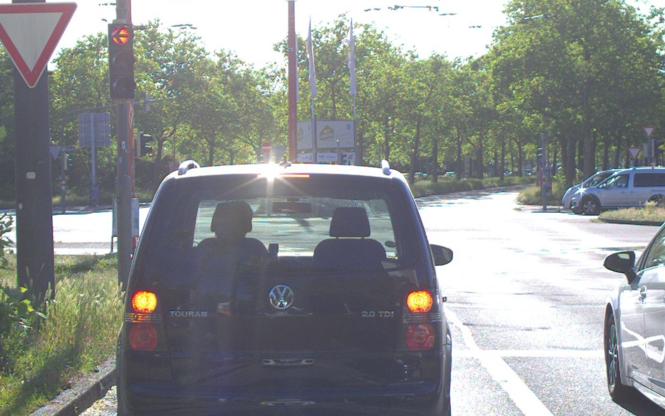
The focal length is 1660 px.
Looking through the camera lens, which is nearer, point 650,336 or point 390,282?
point 390,282

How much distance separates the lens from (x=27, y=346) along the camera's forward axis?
12.1 metres

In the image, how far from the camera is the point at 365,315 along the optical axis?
317 inches

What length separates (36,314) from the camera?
12735mm

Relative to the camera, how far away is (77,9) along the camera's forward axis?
47.6ft

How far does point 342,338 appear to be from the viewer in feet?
26.6

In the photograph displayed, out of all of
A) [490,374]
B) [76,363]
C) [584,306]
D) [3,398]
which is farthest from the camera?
[584,306]

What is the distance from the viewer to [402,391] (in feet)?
26.1

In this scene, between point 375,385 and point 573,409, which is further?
point 573,409

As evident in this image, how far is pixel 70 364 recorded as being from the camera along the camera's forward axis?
12.4 meters

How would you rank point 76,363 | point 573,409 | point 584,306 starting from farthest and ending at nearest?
point 584,306 > point 76,363 > point 573,409

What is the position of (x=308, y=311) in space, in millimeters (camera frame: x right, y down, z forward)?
(-115, 493, 7981)

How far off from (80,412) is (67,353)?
2.61 m

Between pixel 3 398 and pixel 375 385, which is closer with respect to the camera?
pixel 375 385

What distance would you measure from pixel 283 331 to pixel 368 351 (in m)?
0.43

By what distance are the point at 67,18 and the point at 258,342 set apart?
713cm

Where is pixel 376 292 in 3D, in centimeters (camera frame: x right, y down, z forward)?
(21, 40, 801)

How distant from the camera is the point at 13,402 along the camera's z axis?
34.2ft

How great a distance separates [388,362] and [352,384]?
23 cm

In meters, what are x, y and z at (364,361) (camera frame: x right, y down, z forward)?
(0.15, 0.73, 7.98)

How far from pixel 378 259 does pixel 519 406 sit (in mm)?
3771

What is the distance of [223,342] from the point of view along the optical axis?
803cm

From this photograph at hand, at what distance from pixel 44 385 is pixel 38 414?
1186 mm
